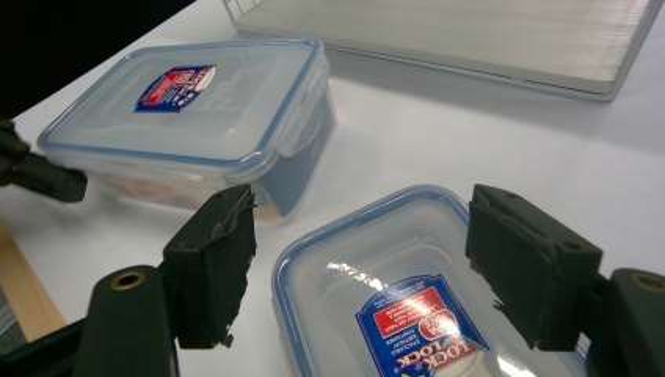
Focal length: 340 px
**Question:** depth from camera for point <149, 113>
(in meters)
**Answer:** 0.225

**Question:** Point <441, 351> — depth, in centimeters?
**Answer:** 11.5

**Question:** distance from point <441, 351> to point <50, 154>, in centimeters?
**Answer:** 27.3

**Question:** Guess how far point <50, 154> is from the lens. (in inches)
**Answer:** 9.2

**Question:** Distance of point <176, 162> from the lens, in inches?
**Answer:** 7.5

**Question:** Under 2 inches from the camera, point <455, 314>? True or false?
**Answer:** false

